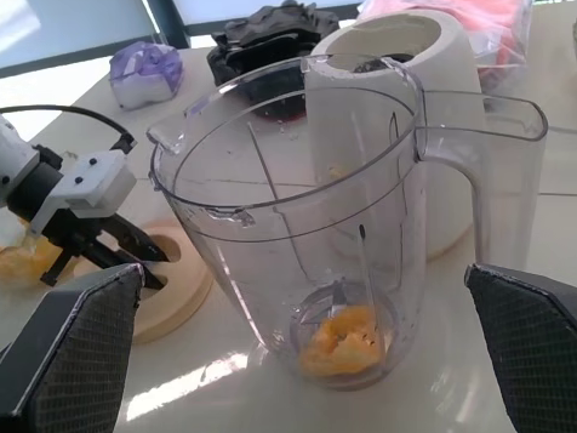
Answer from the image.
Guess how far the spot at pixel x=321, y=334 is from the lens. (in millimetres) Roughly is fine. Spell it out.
two hundred fifty-seven millimetres
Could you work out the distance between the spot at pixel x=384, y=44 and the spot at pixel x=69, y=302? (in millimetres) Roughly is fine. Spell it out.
three hundred thirty-eight millimetres
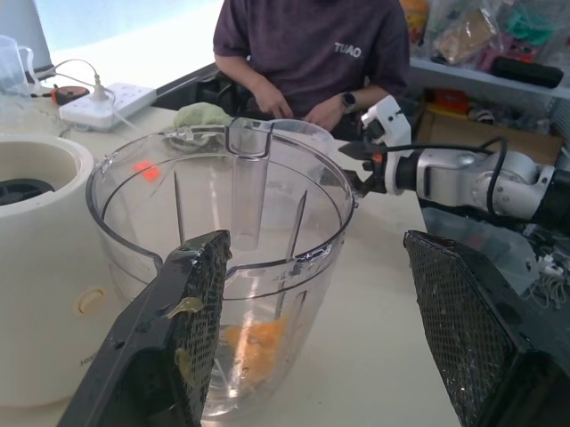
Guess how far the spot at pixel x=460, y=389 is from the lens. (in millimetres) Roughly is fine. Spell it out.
seventy-three millimetres
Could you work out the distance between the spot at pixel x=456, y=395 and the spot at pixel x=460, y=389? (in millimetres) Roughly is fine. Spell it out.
two millimetres
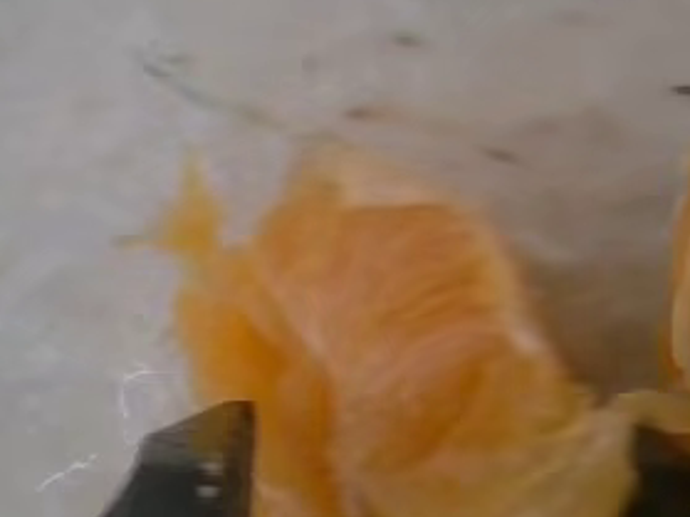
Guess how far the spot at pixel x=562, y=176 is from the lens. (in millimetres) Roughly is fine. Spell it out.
one hundred fourteen millimetres
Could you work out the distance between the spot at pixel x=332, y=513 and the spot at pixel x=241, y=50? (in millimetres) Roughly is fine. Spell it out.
seventy-one millimetres
